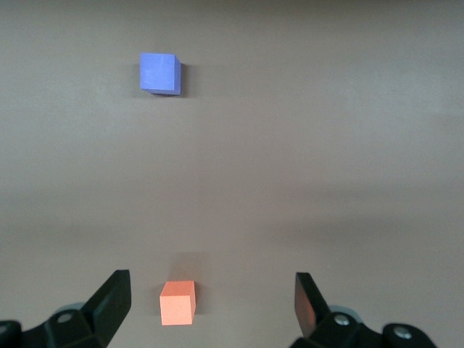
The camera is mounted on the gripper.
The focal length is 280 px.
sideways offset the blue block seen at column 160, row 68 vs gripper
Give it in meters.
left: 0.112 m
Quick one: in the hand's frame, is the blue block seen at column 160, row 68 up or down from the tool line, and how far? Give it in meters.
up: 0.205 m
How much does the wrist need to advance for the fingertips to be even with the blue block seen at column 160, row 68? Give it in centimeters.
34.3 cm
